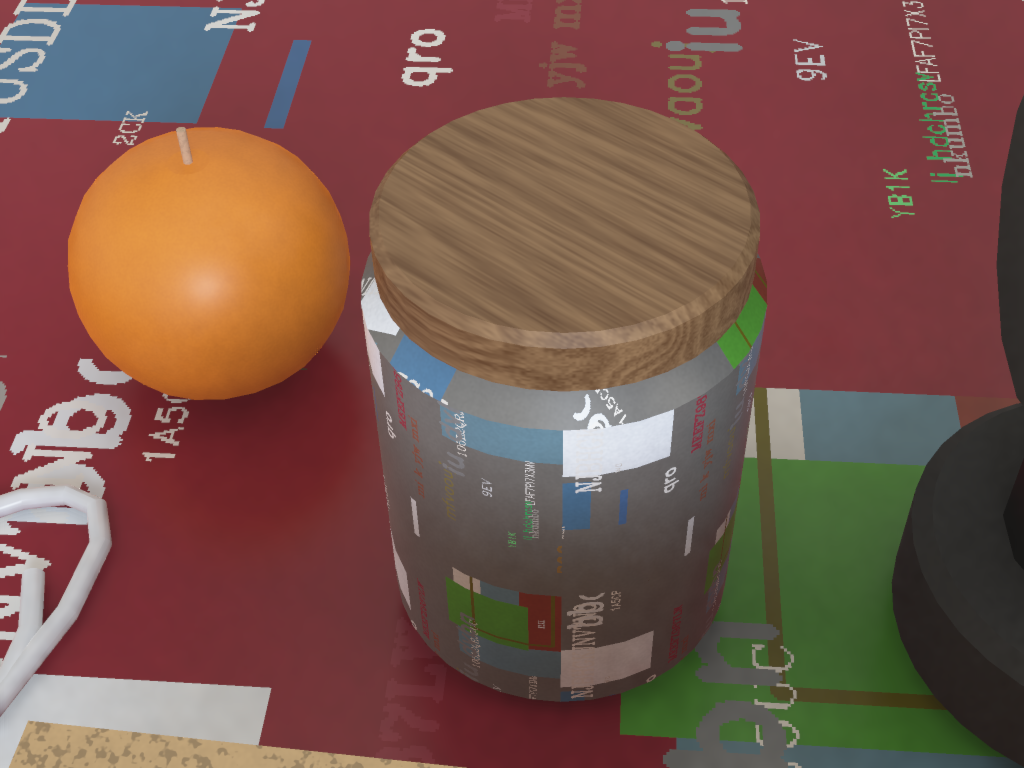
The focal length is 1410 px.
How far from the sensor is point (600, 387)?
10.17 inches

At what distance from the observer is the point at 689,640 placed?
33.3cm

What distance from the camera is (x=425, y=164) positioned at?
286 millimetres

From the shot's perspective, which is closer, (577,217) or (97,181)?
(577,217)

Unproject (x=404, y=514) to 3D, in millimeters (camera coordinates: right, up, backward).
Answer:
(-24, -29, -310)

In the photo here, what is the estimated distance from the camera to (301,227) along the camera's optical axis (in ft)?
1.216

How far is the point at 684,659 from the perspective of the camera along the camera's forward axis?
1.127ft

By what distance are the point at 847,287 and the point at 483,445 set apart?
0.204 m

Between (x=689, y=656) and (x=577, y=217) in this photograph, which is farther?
(x=689, y=656)

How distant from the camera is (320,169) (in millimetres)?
483

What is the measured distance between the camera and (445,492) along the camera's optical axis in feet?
0.941

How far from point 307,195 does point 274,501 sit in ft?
0.272

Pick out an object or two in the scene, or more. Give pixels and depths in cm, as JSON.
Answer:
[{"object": "jar", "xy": [563, 388], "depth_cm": 25.8}]

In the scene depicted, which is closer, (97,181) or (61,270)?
(97,181)

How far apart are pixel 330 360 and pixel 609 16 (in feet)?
0.685

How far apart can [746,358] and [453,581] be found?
0.083m

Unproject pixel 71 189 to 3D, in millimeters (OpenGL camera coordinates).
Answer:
(-150, 66, -478)

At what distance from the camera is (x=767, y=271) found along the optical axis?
1.449 feet
